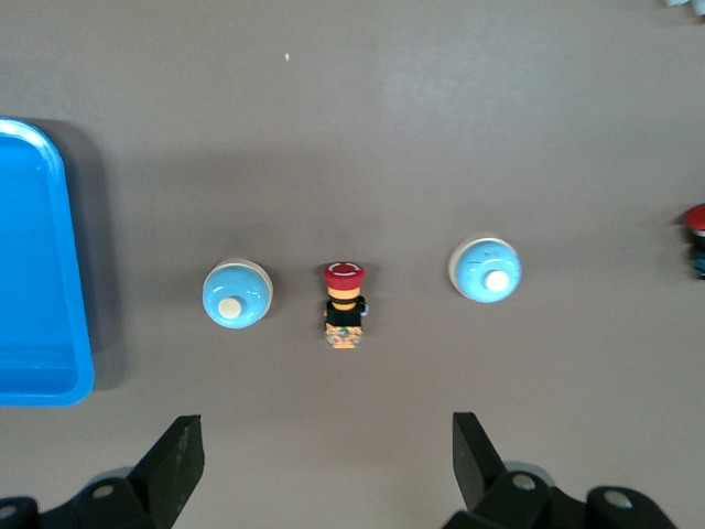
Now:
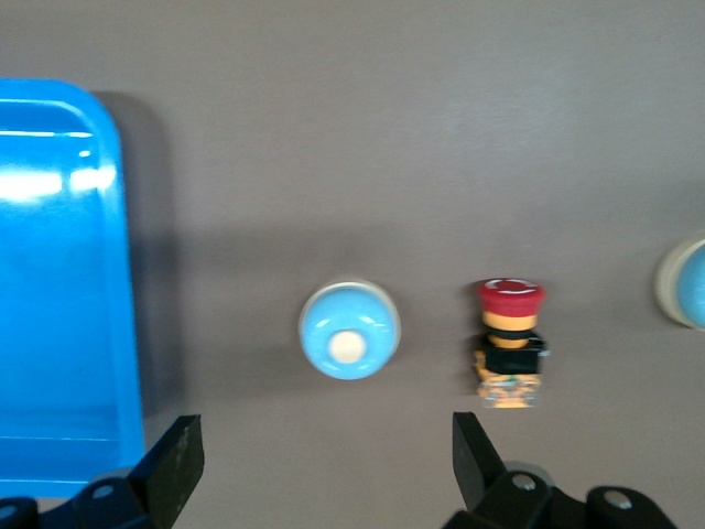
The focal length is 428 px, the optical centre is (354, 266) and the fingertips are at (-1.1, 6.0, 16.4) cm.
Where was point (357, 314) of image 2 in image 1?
[240, 286]
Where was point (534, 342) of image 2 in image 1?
[360, 305]
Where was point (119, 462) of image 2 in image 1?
[75, 383]
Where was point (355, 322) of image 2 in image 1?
[238, 291]
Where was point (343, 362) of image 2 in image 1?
[228, 317]
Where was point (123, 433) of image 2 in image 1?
[78, 365]
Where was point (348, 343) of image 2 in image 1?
[232, 305]
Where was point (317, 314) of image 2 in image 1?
[214, 283]
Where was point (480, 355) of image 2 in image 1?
[326, 313]
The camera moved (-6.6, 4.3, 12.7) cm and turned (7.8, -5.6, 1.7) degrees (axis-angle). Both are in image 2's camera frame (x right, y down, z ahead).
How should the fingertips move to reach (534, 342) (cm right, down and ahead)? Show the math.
In image 1: (360, 305)
Lens distortion: small
Corrected for the turn = (360, 305) rotated by (-7.8, 5.6, -1.7) degrees = (405, 365)
Parallax in x = 405 - 534 = -129 px
Pixels from centre = 405 - 354 = 51 px
Depth = (focal length * move right - pixels from centre * move ahead) / parallax = (428 * (-6.6) - 51 * 12.7) / (-129) = (-2824.8 - 647.7) / (-129) = -3472.5 / (-129) = 26.9 cm
Right of the camera = (x - centre x) * depth / focal length = (534 - 354) * 26.9 / 428 = 11.3 cm
Down from the camera = (y - centre y) * depth / focal length = (342 - 266) * 26.9 / 428 = 4.8 cm
From the fingertips = (right, down, depth) - fingertips = (11.3, 4.8, 26.9) - (-1.1, 6.0, 16.4) = (12.4, -1.2, 10.5) cm
If I closed now, would that point be between the fingertips? no
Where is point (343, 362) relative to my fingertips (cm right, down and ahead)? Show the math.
In image 1: (228, 317)
Lens distortion: small
Corrected for the turn = (228, 317) rotated by (-7.8, 5.6, -1.7) degrees = (272, 379)
Parallax in x = 272 - 343 = -71 px
Pixels from centre = 272 - 354 = -82 px
Depth = (focal length * move right - pixels from centre * move ahead) / parallax = (428 * (-6.6) - (-82) * 12.7) / (-71) = (-2824.8 - (-1041.4)) / (-71) = -1783.4 / (-71) = 25.1 cm
Right of the camera = (x - centre x) * depth / focal length = (343 - 354) * 25.1 / 428 = -0.6 cm
Down from the camera = (y - centre y) * depth / focal length = (362 - 266) * 25.1 / 428 = 5.6 cm
From the fingertips = (right, down, depth) - fingertips = (-0.6, 5.6, 25.1) - (-1.1, 6.0, 16.4) = (0.5, -0.4, 8.7) cm
If I closed now, would that point be between the fingertips? no
